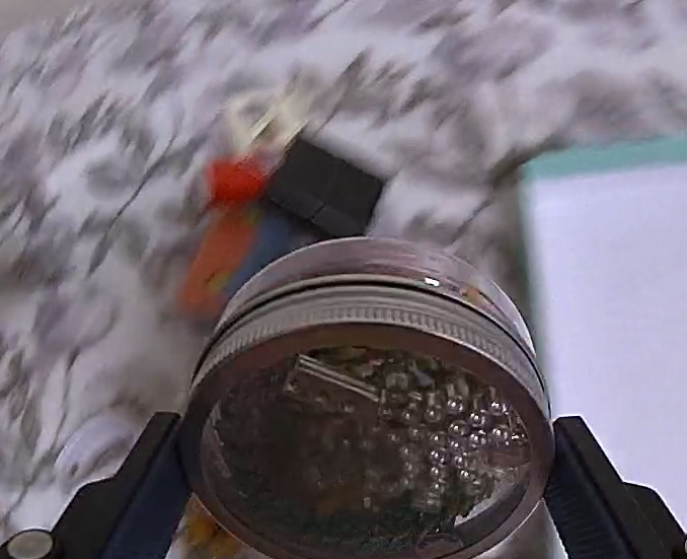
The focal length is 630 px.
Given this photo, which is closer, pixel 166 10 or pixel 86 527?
pixel 86 527

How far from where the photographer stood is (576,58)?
320mm

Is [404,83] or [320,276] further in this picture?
[404,83]

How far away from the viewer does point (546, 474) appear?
0.102 meters

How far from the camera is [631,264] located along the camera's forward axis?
0.832ft

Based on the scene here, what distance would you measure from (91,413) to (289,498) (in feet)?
0.750

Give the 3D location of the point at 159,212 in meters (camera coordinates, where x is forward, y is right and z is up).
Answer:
(0.355, -0.108, 0.039)

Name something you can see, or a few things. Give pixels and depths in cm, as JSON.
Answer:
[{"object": "round bead tin", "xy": [371, 435], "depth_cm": 10.2}]

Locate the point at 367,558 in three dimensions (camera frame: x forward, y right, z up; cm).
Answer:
(11.5, 0.4, -5.5)

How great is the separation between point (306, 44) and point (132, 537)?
357mm

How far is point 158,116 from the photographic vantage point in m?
0.399

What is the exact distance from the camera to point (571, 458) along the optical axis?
95 mm

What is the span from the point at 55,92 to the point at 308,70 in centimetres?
23.7

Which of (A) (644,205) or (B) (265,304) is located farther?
(A) (644,205)

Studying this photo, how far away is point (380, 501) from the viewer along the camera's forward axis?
0.356ft

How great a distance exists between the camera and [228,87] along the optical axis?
37.9 cm

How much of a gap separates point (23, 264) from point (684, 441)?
1.264ft

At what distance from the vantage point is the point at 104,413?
29.9 cm
